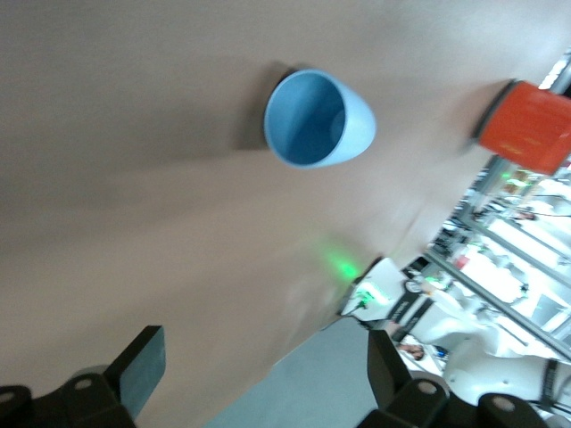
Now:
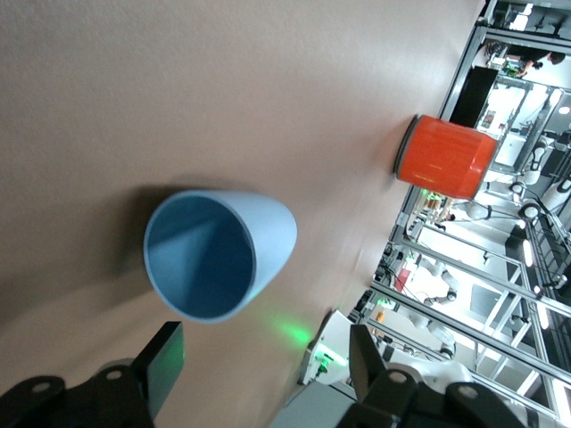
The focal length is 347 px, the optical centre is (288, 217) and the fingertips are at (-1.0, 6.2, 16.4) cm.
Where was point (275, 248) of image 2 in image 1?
[357, 134]
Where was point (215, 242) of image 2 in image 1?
[313, 120]
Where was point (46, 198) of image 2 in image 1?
[221, 49]
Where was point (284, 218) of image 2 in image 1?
[367, 115]
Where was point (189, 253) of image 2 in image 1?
[295, 118]
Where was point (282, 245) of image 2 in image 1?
[362, 136]
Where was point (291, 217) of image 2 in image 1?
[373, 120]
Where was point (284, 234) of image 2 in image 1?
[365, 129]
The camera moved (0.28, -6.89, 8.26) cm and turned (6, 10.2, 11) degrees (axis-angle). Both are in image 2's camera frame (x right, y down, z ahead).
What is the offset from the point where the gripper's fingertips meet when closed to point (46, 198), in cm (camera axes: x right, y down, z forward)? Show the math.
In image 1: (221, 49)
Lens distortion: small
Corrected for the turn = (221, 49) rotated by (-6, -10.2, -11) degrees = (130, 105)
Parallax in y = 105 - 198 = -93 px
Pixels from centre = 105 - 217 = -112 px
Depth = (focal length * move down - pixels from centre * move ahead) / parallax = (347 * (-6.89) - (-112) * 8.26) / (-93) = (-2390.83 - (-925.12)) / (-93) = -1465.71 / (-93) = 15.8 cm
Right of the camera ≈ -11.2 cm
Down from the camera ≈ -0.9 cm
From the fingertips = (right, down, depth) - fingertips = (-11.2, -0.9, 15.8) - (-1.0, 6.2, 16.4) = (-10.2, -7.1, -0.6) cm
Would the fingertips close on that exact spot? no
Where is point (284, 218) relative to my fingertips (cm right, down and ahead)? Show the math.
In image 1: (367, 115)
Lens distortion: small
Corrected for the turn = (367, 115) rotated by (-6, -10.2, -11) degrees = (287, 148)
Parallax in y = 148 - 218 = -70 px
Pixels from centre = 148 - 217 = -69 px
Depth = (focal length * move down - pixels from centre * move ahead) / parallax = (347 * (-6.89) - (-69) * 8.26) / (-70) = (-2390.83 - (-569.94)) / (-70) = -1820.89 / (-70) = 26.0 cm
Right of the camera = (x - centre x) * depth / focal length = (284 - 288) * 26.0 / 347 = -0.3 cm
Down from the camera = (y - centre y) * depth / focal length = (218 - 217) * 26.0 / 347 = 0.1 cm
From the fingertips = (right, down, depth) - fingertips = (-0.3, 0.1, 26.0) - (-1.0, 6.2, 16.4) = (0.7, -6.1, 9.6) cm
Would the fingertips close on that exact spot? no
